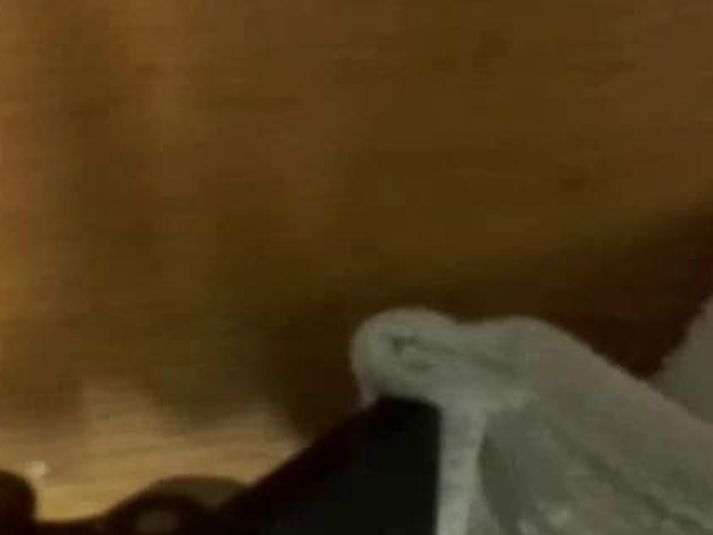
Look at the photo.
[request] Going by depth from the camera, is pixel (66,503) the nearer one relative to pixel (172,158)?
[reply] no
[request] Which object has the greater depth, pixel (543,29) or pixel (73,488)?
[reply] pixel (73,488)
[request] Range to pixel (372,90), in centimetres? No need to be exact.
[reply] 14
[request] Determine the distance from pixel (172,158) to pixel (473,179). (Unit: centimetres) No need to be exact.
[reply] 4
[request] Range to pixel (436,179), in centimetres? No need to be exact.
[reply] 15
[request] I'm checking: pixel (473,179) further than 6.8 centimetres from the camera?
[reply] yes
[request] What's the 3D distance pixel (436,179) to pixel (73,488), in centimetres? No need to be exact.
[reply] 6
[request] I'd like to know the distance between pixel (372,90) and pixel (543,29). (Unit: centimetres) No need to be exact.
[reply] 2
